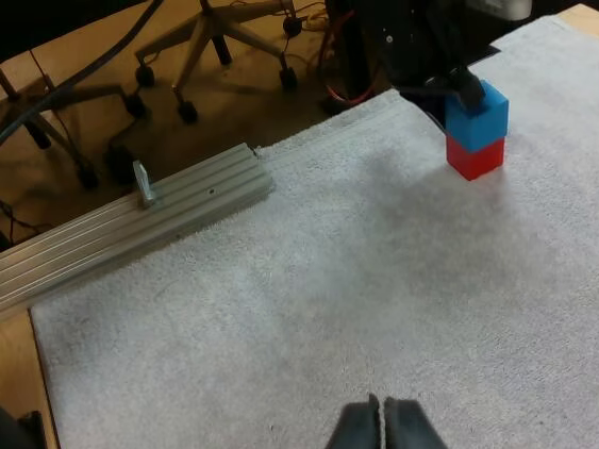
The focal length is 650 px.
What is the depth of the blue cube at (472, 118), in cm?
56.3
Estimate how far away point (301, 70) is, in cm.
222.9
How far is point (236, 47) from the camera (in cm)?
244.3
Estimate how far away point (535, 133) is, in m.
0.63
